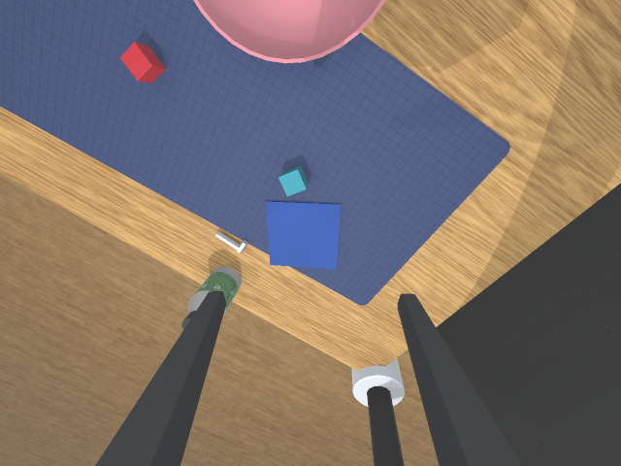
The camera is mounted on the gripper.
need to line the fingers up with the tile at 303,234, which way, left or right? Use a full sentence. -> Compared with the jaws, the tile at 303,234 is off to the left.
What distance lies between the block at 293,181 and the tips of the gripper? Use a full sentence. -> The block at 293,181 sits 19.0 cm from the gripper's fingertips.
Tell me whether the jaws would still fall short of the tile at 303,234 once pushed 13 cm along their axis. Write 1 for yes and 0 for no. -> 1
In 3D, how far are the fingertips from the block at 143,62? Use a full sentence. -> Measured from the fingertips, the block at 143,62 is 29.8 cm away.
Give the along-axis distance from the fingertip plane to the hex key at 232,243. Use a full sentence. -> The hex key at 232,243 lies ahead of the gripper tips, along the gripper axis, by 19.0 cm.
